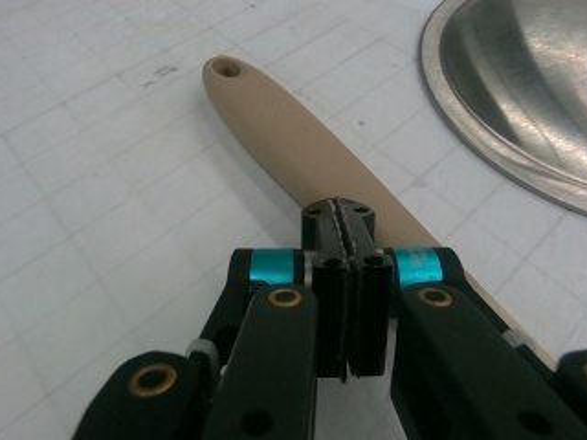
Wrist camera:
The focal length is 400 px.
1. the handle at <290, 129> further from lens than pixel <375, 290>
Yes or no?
yes
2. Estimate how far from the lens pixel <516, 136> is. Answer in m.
around 0.133 m
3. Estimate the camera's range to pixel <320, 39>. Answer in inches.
around 6.7 in
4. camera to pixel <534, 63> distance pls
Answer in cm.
around 14.9 cm
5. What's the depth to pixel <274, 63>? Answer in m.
around 0.162 m
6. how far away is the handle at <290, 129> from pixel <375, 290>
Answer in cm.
around 6.7 cm
